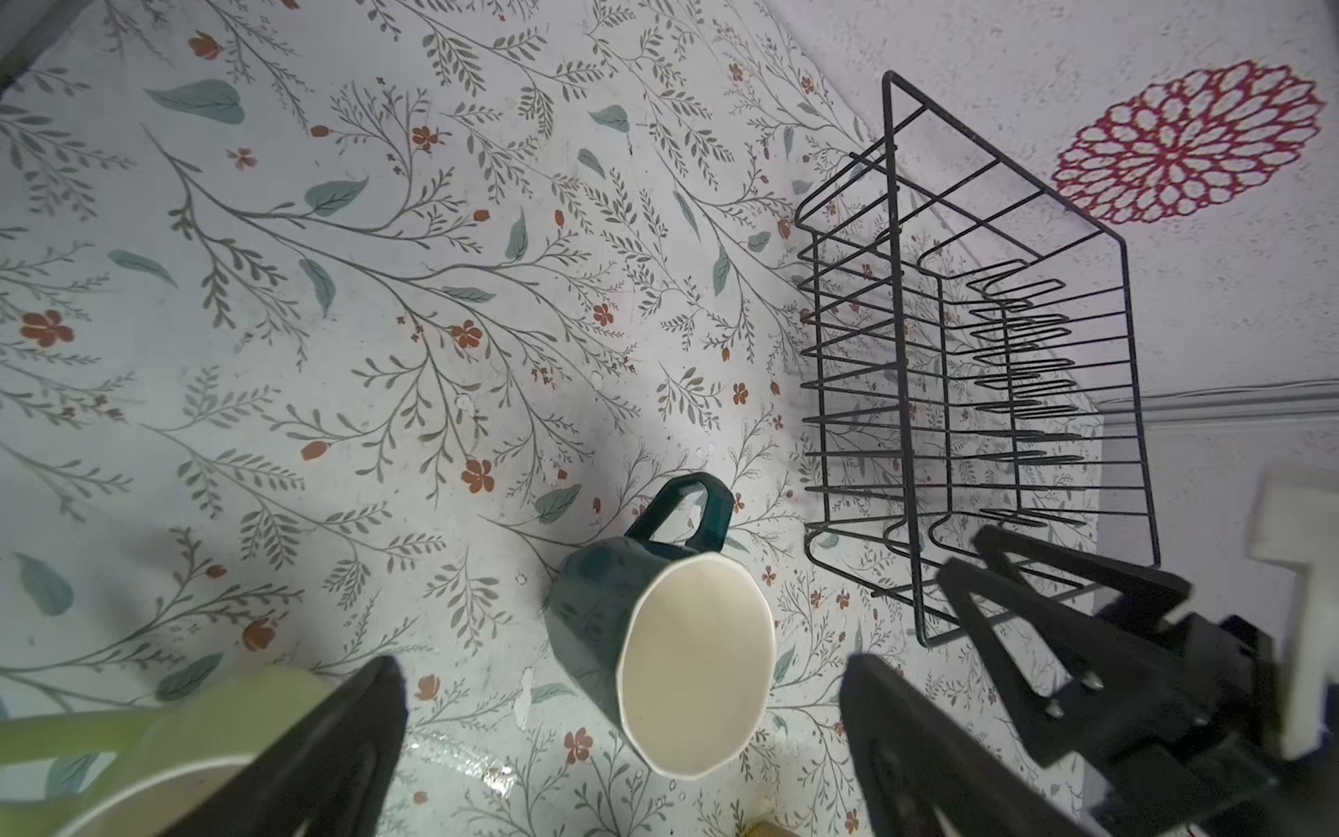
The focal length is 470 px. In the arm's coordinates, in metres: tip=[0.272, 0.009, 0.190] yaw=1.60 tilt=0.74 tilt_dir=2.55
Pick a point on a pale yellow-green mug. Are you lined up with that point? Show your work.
Pale yellow-green mug: at (183, 748)
Going straight down, the gripper lands at: (462, 551)
Error right in the picture: about -0.089 m
Error up in the picture: about -0.032 m
Picture right, in the arm's axes = (cos(yaw), sin(yaw)) = (cos(1.60), sin(1.60)) = (-0.029, 1.000)
Picture up, in the arm's axes = (-sin(yaw), cos(yaw)) = (-1.000, -0.029)
Move = error right * picture right + error up * picture up = -0.089 * (-0.029, 1.000) + (-0.032) * (-1.000, -0.029) = (0.035, -0.088) m
Goal = tip + move = (0.272, 0.009) + (0.035, -0.088) = (0.307, -0.079) m
Distance to move = sqrt(0.035^2 + (-0.088)^2) = 0.095 m
Lined up (within 0.02 m)? 0.095 >= 0.02, so no
